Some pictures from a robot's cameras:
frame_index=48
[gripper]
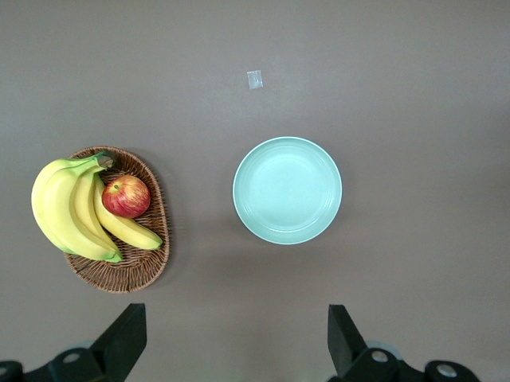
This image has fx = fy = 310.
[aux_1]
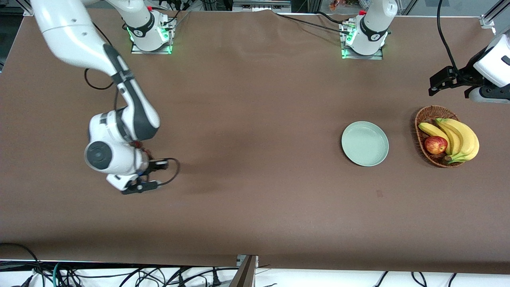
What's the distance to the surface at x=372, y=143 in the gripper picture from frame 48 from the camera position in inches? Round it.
About 22 inches

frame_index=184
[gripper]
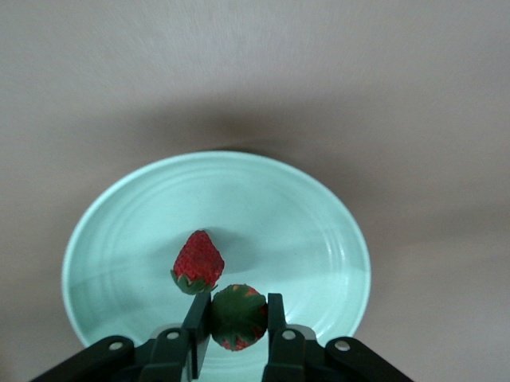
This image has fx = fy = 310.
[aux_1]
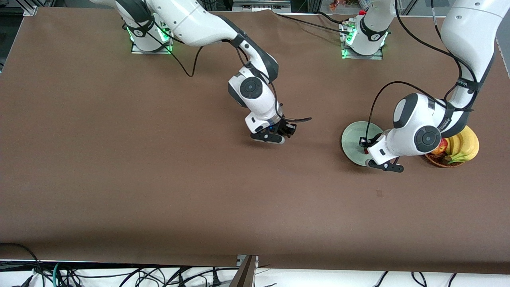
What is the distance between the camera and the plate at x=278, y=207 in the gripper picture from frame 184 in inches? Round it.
About 8 inches

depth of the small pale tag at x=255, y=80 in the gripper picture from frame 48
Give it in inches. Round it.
About 22 inches

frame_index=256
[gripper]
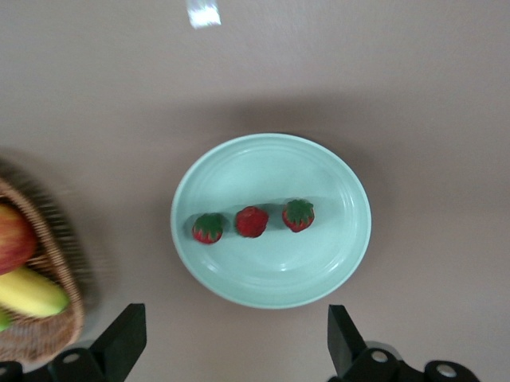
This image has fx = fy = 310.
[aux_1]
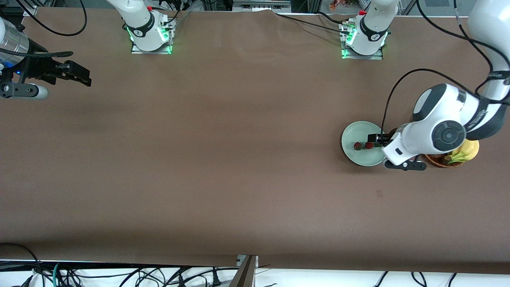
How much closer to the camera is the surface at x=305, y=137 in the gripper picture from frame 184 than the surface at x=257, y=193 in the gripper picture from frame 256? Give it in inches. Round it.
5 inches

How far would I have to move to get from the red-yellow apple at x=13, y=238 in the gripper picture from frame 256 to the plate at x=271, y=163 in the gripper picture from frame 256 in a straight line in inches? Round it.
About 10 inches

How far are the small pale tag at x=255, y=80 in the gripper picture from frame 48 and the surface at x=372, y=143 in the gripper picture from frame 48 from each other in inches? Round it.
About 10 inches

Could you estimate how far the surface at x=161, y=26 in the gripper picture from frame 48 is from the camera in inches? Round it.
About 21 inches

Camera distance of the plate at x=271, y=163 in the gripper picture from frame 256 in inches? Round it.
About 12 inches

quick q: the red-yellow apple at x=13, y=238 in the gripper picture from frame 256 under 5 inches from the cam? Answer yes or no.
No

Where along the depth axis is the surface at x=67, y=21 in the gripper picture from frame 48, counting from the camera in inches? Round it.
About 21 inches

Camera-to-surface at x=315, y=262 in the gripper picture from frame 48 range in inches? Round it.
About 24 inches

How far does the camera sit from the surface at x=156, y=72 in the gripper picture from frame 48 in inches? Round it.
About 22 inches

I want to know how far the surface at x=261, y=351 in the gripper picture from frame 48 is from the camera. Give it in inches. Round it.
About 25 inches

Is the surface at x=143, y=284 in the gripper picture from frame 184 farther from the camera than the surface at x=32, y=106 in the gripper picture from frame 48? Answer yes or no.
No

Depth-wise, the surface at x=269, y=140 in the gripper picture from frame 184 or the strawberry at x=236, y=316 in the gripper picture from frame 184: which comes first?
The strawberry at x=236, y=316 in the gripper picture from frame 184

